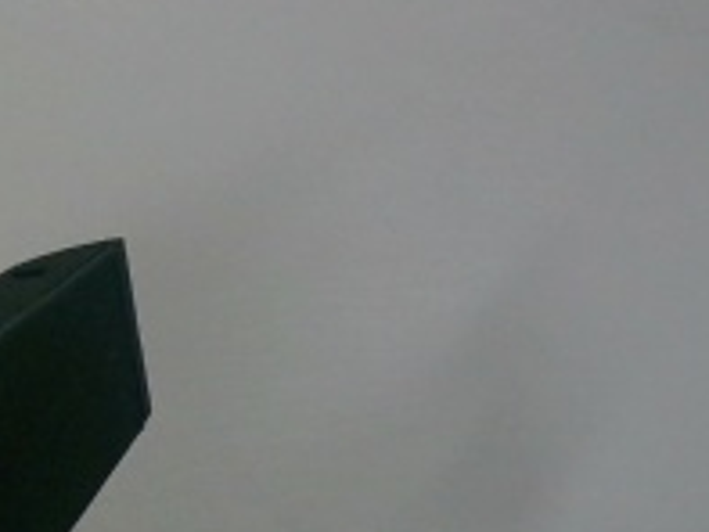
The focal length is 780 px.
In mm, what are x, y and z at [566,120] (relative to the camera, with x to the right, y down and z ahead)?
(67, -46, 242)

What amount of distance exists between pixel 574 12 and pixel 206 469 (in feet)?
0.65

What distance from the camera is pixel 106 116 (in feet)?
0.82

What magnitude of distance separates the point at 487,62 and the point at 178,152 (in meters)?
0.10

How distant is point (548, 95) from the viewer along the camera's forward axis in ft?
0.82

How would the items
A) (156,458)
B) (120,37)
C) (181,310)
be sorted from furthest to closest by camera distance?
(120,37), (181,310), (156,458)

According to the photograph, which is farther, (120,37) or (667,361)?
(120,37)

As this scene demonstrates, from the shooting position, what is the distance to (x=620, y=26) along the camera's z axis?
267 millimetres

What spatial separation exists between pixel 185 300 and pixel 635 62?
0.16 m

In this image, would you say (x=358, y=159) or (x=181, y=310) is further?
(x=358, y=159)

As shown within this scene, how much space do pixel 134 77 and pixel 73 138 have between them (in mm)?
29

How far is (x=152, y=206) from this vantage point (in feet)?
0.76

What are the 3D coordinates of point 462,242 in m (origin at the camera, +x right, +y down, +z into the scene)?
(0.031, -0.007, 0.218)

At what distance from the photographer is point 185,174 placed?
237 millimetres

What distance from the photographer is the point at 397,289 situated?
0.692ft

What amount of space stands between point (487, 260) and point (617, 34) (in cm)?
10.8

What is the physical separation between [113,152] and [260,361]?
0.277 feet

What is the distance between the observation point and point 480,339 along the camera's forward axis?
0.20 meters

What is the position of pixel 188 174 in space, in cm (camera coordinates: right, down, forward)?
(-4.7, -2.6, 23.7)

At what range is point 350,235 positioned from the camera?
0.22 metres

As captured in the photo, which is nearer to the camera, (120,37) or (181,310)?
(181,310)

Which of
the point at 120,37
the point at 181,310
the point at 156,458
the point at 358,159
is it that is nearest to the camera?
the point at 156,458

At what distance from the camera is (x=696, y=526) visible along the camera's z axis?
0.17 m
